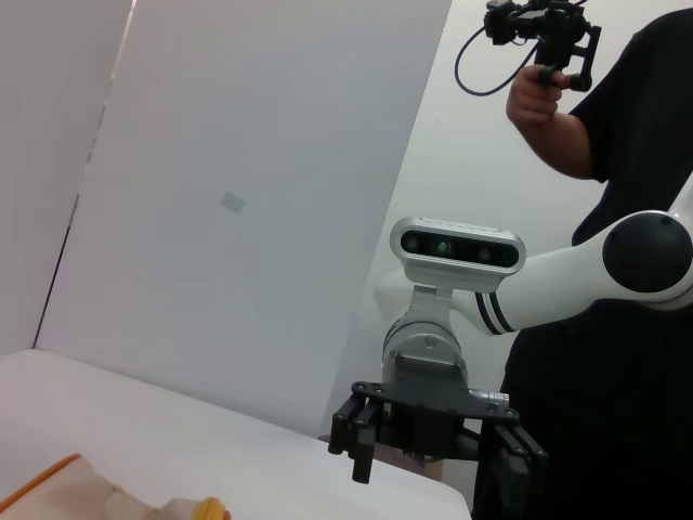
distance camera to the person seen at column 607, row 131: 98 cm.
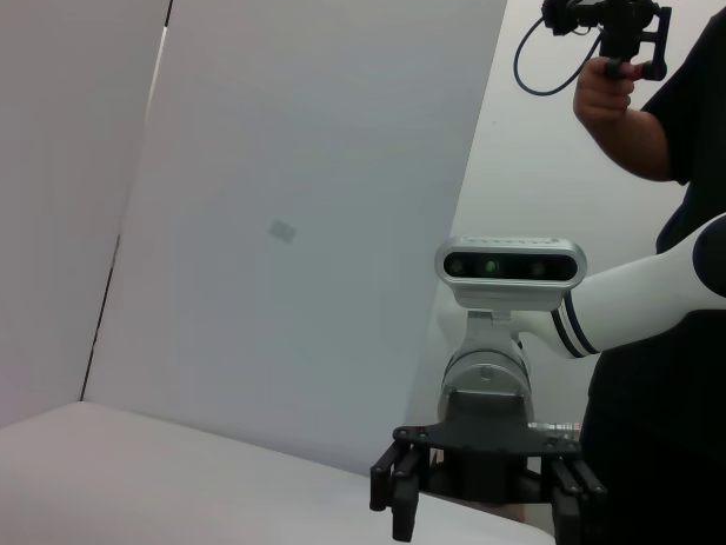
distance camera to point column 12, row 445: 75 cm.
